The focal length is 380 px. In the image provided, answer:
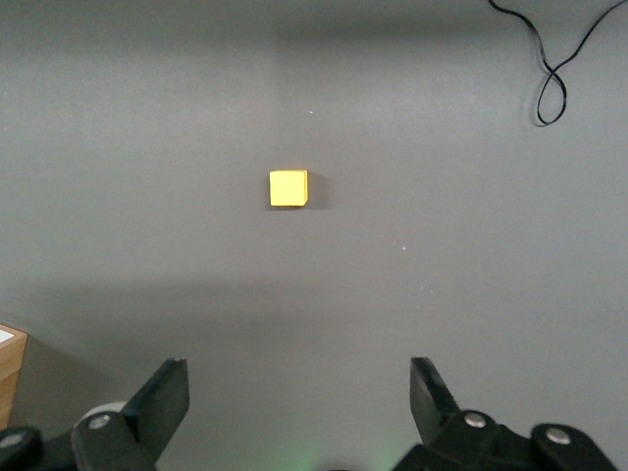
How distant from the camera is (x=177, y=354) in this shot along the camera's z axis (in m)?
0.678

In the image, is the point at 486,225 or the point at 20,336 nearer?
the point at 486,225

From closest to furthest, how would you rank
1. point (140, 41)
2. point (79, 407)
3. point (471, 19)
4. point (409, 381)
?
point (471, 19)
point (140, 41)
point (409, 381)
point (79, 407)

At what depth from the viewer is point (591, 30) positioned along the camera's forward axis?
1.737ft

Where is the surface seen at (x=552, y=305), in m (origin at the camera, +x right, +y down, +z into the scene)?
(0.380, 0.110, 0.606)

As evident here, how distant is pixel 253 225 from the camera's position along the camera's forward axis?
2.042 feet

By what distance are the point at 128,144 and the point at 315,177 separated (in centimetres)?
31.1

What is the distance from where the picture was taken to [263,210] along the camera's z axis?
2.022 ft

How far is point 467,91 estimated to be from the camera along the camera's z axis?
557 millimetres

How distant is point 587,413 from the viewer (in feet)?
2.082

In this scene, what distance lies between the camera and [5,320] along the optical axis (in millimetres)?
697

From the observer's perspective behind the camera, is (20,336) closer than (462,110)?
No

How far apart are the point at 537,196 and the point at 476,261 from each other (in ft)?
0.436

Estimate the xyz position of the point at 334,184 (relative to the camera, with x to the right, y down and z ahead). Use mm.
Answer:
(28, -82, 599)

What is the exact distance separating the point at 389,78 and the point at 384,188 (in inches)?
6.42

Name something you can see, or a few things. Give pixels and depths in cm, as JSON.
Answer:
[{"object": "block", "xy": [287, 186], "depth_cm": 55.3}]

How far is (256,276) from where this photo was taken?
0.638 meters

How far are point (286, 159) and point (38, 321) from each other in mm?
547
